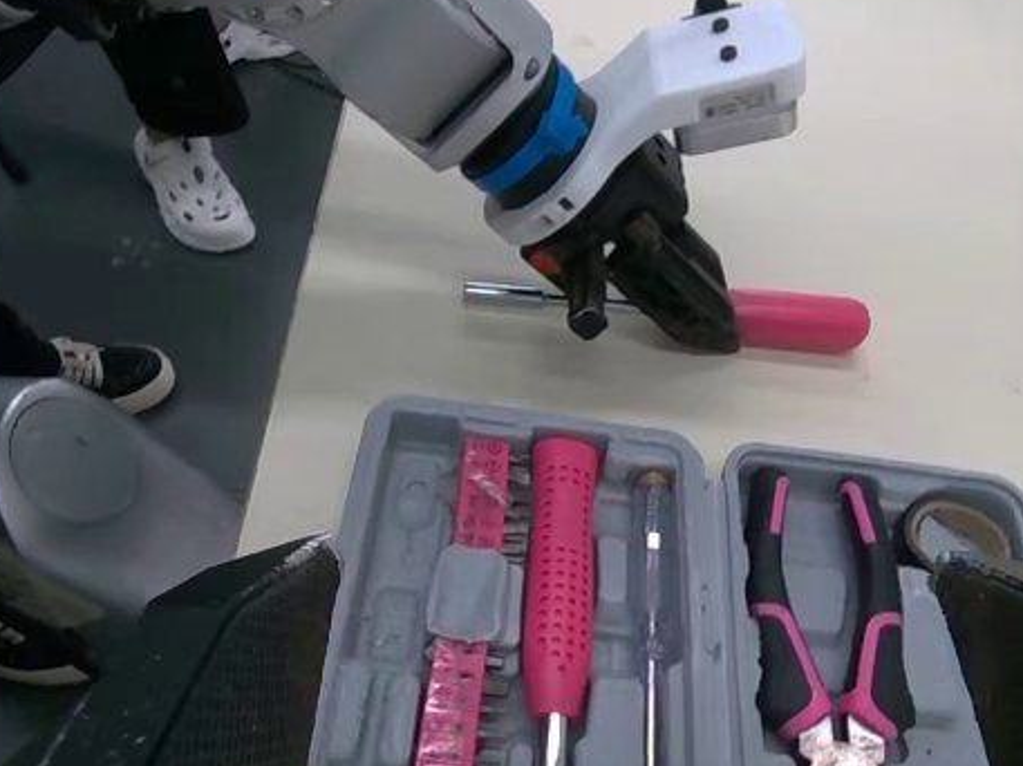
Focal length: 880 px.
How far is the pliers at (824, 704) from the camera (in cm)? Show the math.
Real span ~ 4.7 cm
Endpoints: (762, 712), (909, 695)
Span in pixels = sqrt((909 - 762)**2 + (712 - 695)**2) = 148 px
Depth = focal length * real span / span in pixels = 880 * 4.7 / 148 = 27.9 cm
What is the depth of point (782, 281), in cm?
40.6
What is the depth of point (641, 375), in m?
0.361
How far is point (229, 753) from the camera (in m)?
0.070
